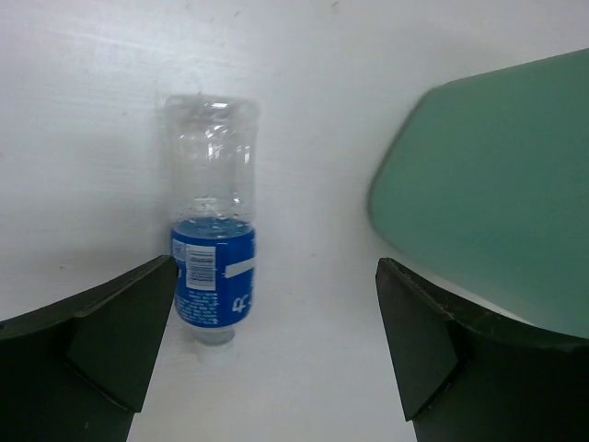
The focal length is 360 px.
### checking depth order, the surface at (x=326, y=423) or the surface at (x=246, y=290) nearer the camera?
the surface at (x=246, y=290)

### I'd like the distance from the camera to the surface at (x=245, y=235).
~26 cm

### Can you tell how far the surface at (x=181, y=55) is from the camera?
~26 cm

